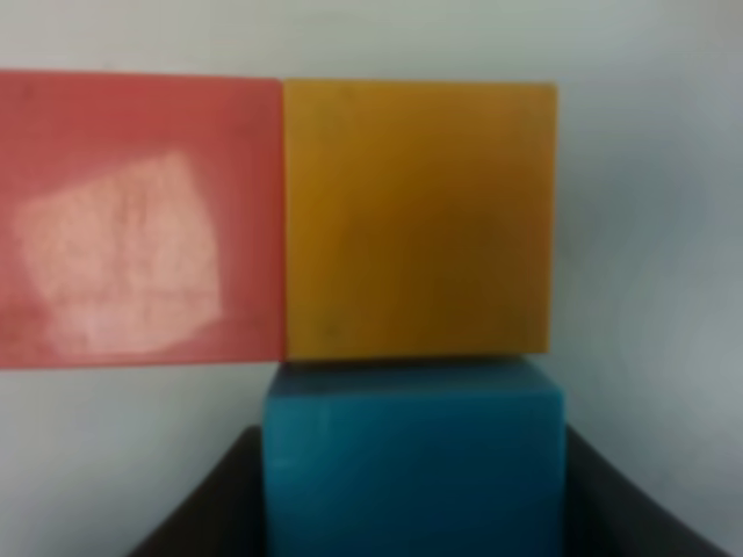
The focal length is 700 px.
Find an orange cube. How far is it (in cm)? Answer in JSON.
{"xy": [418, 216], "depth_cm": 9.8}
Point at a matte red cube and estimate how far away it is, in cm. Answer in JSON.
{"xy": [139, 221], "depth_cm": 9.7}
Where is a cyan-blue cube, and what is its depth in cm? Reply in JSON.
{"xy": [412, 464], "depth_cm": 10.0}
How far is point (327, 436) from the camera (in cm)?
9.9
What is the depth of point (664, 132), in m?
0.15
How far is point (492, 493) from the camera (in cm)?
10.2
